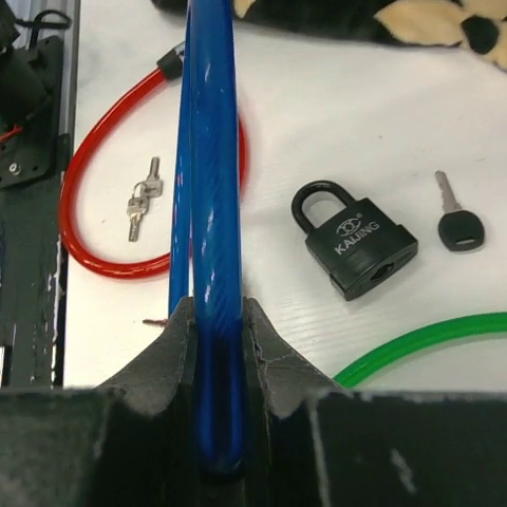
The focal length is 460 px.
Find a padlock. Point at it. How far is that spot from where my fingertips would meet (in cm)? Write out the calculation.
Where the fingertips would meet: at (223, 306), depth: about 15.0 cm
Padlock: at (362, 247), depth: about 28.5 cm
Ahead = object depth - fingertip depth = 28.5 - 15.0 = 13.5 cm
Right of the fingertips: about 8.6 cm
Down from the fingertips: about -2.1 cm
Distance = sqrt(ahead^2 + right^2 + down^2) = sqrt(13.5^2 + 8.6^2 + (-2.1)^2) = 16.1 cm
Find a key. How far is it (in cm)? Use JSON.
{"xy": [150, 192], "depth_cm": 38.7}
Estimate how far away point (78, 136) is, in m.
0.445
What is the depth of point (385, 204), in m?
0.323
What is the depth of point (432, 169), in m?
0.325
